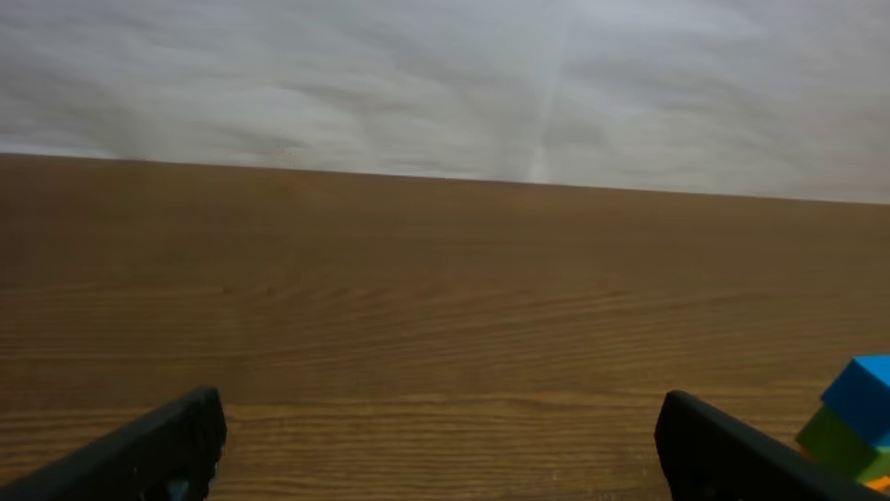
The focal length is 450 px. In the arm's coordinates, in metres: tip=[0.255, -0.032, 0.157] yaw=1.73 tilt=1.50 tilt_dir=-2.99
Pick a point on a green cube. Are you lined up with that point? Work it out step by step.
Green cube: pixel (839, 439)
Spot straight below the gripper: below the picture
Offset right in the picture ≈ 0.203 m
Offset up in the picture ≈ 0.081 m
Picture right, in the arm's axes = (cos(yaw), sin(yaw)) = (cos(1.73), sin(1.73)) = (-0.159, 0.987)
Picture up, in the arm's axes = (-sin(yaw), cos(yaw)) = (-0.987, -0.159)
Move = offset right · picture right + offset up · picture up = 0.203 · (-0.159, 0.987) + 0.081 · (-0.987, -0.159) = (-0.112, 0.187) m
Goal = tip + move = (0.255, -0.032) + (-0.112, 0.187) = (0.143, 0.155) m
Length of the move = √((-0.112)² + 0.187²) = 0.218 m
Lined up (within 0.02 m)? 0.218 ≥ 0.02, so no
